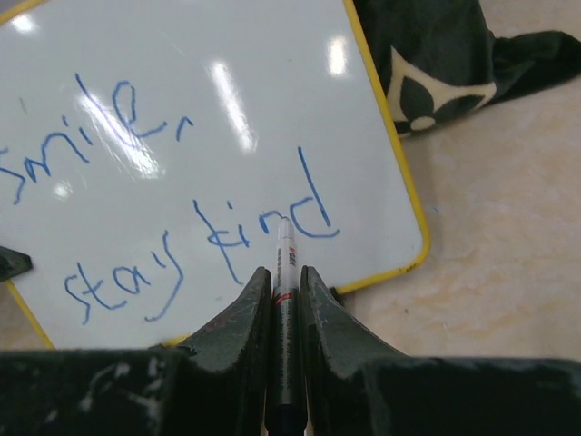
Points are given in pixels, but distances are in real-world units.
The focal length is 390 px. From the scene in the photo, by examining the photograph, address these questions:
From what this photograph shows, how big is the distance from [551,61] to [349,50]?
269 mm

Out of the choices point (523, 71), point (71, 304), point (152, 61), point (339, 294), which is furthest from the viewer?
point (523, 71)

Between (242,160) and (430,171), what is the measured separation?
0.198m

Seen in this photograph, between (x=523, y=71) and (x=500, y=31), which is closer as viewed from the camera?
(x=523, y=71)

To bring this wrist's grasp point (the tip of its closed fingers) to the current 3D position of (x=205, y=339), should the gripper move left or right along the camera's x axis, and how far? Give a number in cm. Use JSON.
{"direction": "left", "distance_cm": 1.7}

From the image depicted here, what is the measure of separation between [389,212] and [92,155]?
22.9 centimetres

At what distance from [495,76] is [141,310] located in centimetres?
40.3

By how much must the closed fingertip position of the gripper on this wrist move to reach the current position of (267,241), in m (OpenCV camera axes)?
(-0.017, -0.003, 0.158)

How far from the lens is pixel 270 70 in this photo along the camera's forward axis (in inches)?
10.54

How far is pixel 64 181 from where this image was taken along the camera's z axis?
0.311 metres

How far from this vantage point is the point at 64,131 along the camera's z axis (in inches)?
11.75

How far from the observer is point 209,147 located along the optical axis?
11.40 inches

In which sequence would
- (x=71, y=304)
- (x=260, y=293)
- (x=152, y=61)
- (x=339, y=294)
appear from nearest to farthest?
(x=260, y=293)
(x=152, y=61)
(x=339, y=294)
(x=71, y=304)

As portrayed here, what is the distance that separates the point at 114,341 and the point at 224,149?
0.205 meters

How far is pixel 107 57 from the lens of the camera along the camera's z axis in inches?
10.94

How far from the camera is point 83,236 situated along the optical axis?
0.325 metres

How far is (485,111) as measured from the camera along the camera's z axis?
39.8 centimetres

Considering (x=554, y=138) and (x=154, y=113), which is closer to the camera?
(x=154, y=113)

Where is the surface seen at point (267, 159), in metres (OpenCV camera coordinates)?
(-0.017, -0.043, 0.287)

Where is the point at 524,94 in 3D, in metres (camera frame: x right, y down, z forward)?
(0.238, -0.125, 0.391)

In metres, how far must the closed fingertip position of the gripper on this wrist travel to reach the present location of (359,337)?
0.068

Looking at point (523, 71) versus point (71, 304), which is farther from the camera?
point (523, 71)

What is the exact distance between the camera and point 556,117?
1.202 feet

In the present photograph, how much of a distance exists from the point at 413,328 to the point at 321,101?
0.617ft

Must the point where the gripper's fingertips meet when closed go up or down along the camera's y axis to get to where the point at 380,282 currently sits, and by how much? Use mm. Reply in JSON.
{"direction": "down", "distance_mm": 34}

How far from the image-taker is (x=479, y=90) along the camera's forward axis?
1.232 feet

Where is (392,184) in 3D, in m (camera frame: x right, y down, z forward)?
(0.074, -0.024, 0.281)
